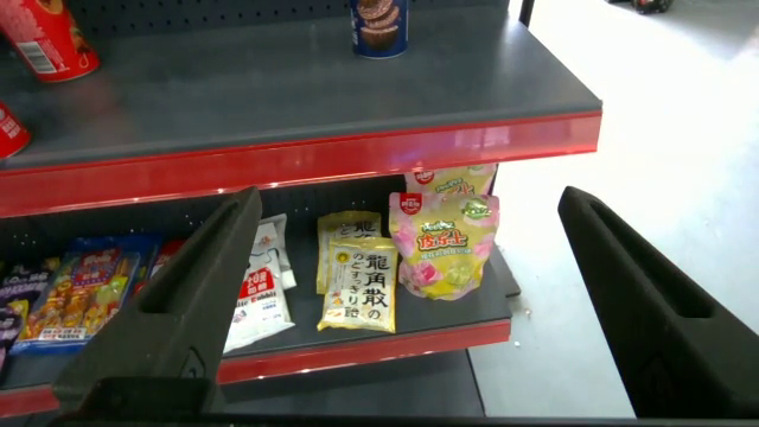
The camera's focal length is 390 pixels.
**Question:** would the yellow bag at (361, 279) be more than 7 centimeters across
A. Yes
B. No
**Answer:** A

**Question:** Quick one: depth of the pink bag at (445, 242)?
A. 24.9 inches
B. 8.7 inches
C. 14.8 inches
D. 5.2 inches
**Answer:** A

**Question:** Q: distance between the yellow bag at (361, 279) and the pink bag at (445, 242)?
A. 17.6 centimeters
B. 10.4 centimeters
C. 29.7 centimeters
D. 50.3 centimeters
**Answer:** A

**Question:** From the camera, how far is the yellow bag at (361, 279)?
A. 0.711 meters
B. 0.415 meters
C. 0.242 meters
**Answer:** A

